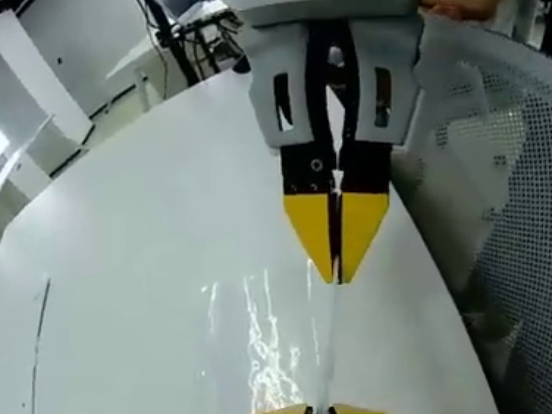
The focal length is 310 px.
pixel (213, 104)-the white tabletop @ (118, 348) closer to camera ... white tabletop @ (118, 348)
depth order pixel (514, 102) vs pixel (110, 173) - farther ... pixel (110, 173)
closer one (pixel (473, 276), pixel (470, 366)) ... pixel (470, 366)
